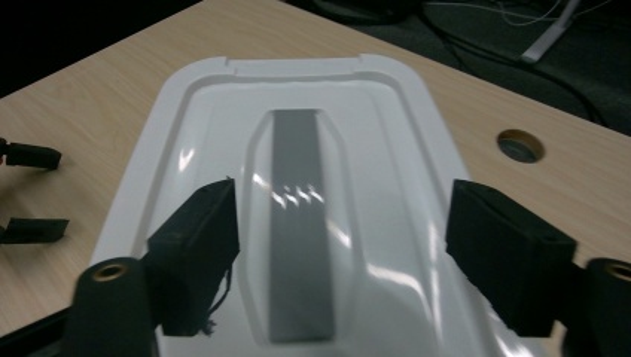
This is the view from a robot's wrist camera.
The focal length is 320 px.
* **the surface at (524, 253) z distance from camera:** 7 cm
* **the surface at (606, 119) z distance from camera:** 124 cm
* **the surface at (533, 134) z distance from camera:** 36 cm
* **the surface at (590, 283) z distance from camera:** 6 cm
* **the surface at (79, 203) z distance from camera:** 32 cm
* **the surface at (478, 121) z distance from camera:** 37 cm
